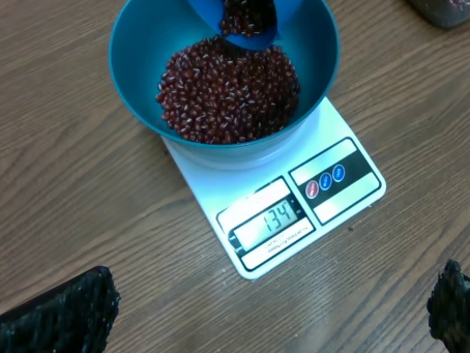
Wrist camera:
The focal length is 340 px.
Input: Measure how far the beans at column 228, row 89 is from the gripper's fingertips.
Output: around 21.3 cm
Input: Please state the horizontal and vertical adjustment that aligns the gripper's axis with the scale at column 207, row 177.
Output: left: 6.4 cm, then down: 6.6 cm
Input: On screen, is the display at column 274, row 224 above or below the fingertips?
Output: above
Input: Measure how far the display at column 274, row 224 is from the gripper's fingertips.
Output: around 19.3 cm
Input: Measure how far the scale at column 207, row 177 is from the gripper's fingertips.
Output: around 21.2 cm
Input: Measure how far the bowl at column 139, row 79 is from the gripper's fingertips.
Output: around 22.9 cm
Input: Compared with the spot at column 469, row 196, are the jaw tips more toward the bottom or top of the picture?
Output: bottom
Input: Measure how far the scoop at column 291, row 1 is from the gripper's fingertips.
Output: around 20.8 cm
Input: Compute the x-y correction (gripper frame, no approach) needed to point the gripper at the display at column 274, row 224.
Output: left: 0.5 cm, then down: 9.8 cm
